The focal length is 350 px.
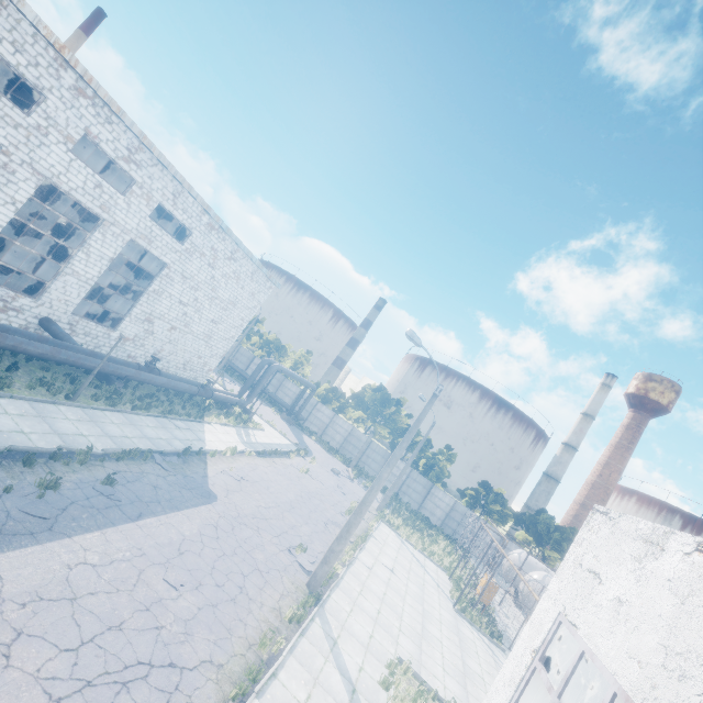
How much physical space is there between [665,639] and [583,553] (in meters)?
3.67

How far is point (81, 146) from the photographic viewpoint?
2750 cm

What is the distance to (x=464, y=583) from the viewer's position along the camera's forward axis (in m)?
25.0

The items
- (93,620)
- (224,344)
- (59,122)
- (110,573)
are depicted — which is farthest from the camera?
(224,344)

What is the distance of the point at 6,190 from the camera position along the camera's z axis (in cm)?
1414

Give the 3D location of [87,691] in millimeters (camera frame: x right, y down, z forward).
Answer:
(-4471, 5754, 5949)

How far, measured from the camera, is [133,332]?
2239 centimetres

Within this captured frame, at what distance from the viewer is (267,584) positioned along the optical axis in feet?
37.9

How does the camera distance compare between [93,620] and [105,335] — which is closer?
[93,620]

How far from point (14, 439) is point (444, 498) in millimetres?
38864

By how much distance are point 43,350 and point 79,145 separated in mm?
22812

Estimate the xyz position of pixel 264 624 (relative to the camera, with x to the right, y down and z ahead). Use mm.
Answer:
(-2449, 7656, 9859)

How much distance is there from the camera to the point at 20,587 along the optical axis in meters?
6.78

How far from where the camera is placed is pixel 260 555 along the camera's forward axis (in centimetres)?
1286

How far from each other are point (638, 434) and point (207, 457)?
78.1 m

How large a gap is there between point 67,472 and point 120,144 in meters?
14.8

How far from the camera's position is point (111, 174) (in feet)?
86.9

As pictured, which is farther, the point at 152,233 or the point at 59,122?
the point at 152,233

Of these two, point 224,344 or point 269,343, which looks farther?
point 269,343

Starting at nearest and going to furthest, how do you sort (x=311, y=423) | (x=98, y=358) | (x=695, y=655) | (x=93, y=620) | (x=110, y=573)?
(x=695, y=655)
(x=93, y=620)
(x=110, y=573)
(x=98, y=358)
(x=311, y=423)

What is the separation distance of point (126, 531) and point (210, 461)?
7748mm

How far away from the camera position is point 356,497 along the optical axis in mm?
29422

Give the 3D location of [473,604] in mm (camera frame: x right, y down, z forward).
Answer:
(7241, 14969, 20781)
